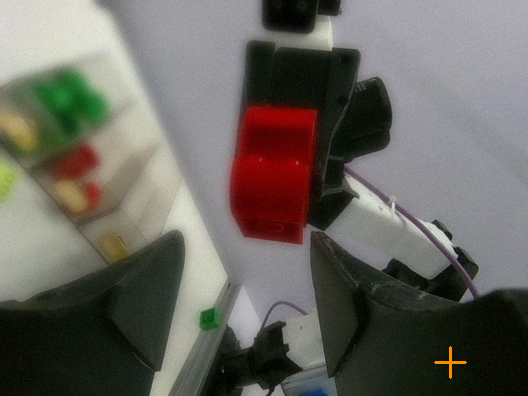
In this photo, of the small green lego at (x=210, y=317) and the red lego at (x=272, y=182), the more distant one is the small green lego.
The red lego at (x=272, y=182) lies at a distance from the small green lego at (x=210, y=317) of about 0.52 m.
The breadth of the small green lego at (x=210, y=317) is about 0.04 m.
